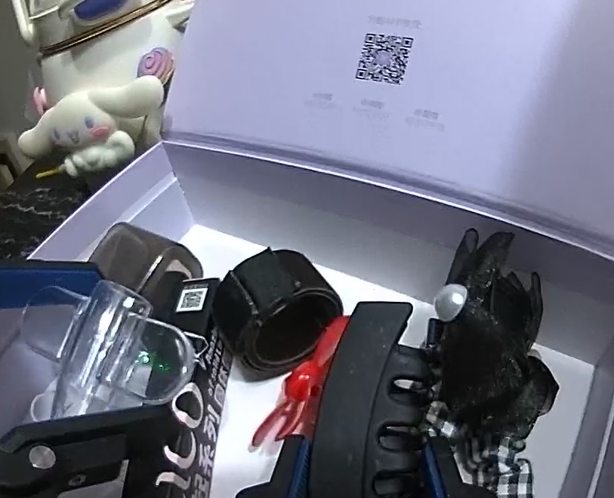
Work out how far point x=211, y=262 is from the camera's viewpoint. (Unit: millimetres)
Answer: 229 millimetres, roughly.
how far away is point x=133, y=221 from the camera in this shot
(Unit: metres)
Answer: It's about 0.218 metres away.
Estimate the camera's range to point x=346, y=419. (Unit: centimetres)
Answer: It's about 11.0 centimetres away.
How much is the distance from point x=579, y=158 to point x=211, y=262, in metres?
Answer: That's roughly 0.171 metres.
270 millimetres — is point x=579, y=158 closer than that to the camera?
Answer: Yes
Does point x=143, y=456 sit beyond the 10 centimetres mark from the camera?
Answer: Yes
